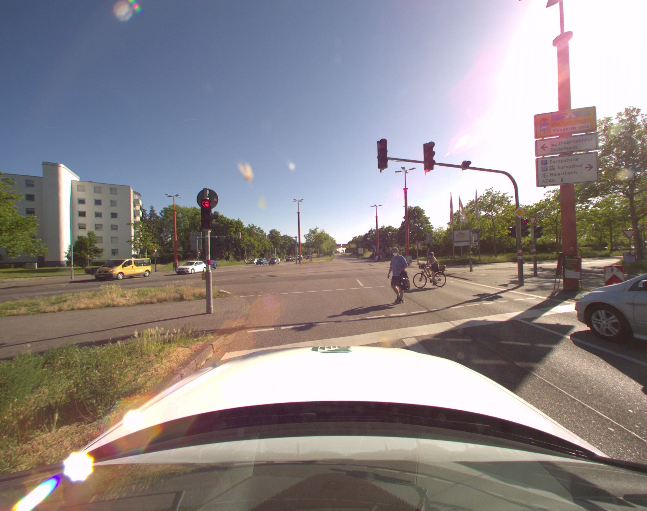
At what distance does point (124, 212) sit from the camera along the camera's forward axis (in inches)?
2223

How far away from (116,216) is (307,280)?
62851 mm

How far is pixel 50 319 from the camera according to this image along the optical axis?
6.71m

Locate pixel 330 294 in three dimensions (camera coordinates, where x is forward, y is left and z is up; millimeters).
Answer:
(9885, -90, -1626)

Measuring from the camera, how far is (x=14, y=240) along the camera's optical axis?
33048mm

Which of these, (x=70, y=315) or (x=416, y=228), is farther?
(x=416, y=228)

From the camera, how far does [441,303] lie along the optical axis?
24.6 feet

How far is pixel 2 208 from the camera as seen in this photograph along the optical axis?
35.1 m

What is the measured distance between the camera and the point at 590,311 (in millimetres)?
4513

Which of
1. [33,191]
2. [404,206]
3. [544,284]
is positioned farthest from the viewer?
[33,191]

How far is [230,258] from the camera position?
68.5 metres

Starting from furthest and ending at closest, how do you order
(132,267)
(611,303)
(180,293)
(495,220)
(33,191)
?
1. (33,191)
2. (495,220)
3. (132,267)
4. (180,293)
5. (611,303)

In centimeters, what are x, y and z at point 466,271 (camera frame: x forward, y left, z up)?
(1973, -1131, -140)

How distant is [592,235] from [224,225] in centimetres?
10727

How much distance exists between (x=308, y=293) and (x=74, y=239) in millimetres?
68203

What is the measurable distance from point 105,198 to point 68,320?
66.4 meters

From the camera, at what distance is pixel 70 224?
51.4 meters

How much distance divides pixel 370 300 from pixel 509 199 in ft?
119

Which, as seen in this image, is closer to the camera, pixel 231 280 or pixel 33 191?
pixel 231 280

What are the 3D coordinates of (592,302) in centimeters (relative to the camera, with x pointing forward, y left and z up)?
(457, -499, -90)

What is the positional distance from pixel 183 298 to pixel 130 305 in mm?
1635

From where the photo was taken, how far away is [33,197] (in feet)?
162

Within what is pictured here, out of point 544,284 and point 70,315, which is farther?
point 544,284
